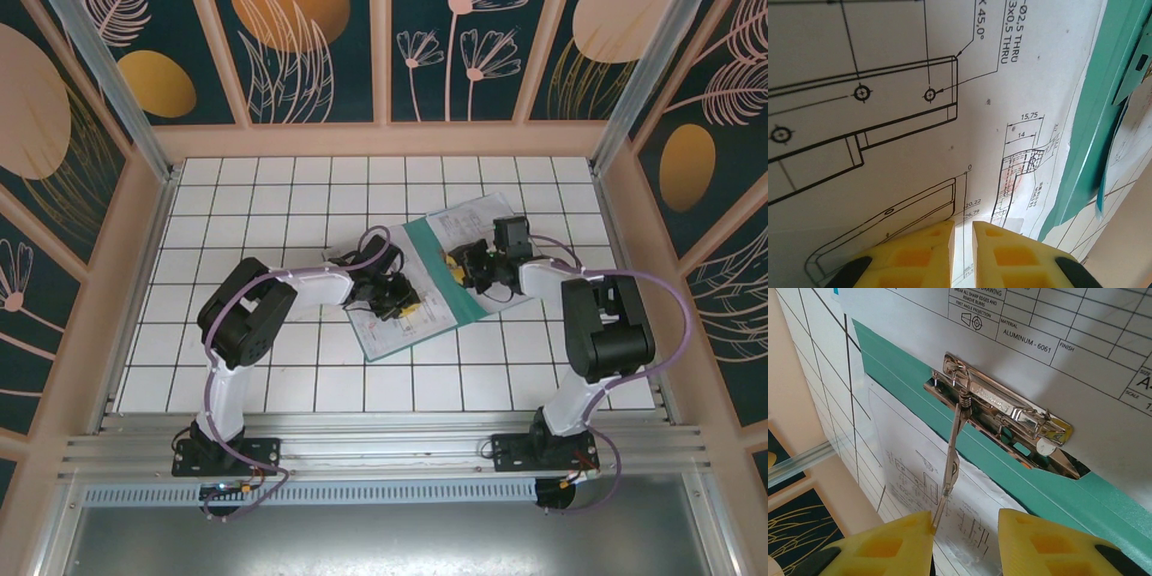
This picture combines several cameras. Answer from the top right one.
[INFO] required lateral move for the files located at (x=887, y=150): left
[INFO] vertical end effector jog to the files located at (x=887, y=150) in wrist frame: up 4.5 centimeters
